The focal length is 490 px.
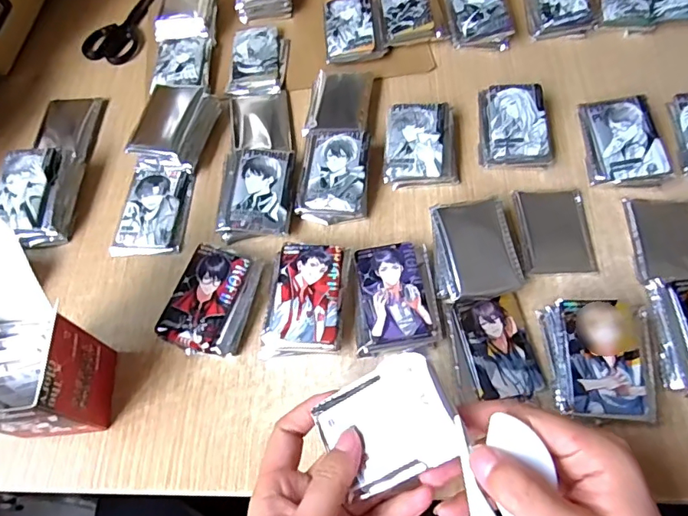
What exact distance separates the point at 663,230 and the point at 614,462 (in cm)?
27.6

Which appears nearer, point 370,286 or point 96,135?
point 370,286

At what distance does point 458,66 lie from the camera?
1.851 ft

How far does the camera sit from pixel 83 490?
0.373 metres

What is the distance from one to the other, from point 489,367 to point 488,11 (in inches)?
15.80

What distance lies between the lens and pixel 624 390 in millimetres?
356

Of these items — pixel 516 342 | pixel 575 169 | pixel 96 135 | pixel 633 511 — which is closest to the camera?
pixel 633 511

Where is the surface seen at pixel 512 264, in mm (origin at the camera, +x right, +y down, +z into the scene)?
(144, 6, 416)

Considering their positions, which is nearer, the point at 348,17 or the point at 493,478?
the point at 493,478

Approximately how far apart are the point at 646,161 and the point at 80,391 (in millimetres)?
512

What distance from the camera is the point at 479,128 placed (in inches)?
20.12

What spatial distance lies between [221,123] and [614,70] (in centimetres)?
44.3

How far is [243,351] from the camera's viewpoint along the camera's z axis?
418 millimetres

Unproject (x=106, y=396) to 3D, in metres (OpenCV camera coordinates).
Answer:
(-0.192, 0.112, 0.394)

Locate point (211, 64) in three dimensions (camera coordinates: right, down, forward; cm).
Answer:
(-15.6, -22.8, 57.4)

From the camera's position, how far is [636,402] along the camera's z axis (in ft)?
1.160

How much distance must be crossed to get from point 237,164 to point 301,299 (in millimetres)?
158

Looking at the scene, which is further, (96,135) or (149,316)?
(96,135)

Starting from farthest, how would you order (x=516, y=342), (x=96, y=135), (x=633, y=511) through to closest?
(x=96, y=135) → (x=516, y=342) → (x=633, y=511)

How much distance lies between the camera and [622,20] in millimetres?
560

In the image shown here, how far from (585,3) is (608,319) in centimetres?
38.2

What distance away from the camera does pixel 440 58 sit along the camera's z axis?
0.566 meters

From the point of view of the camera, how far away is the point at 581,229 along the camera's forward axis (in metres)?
0.452
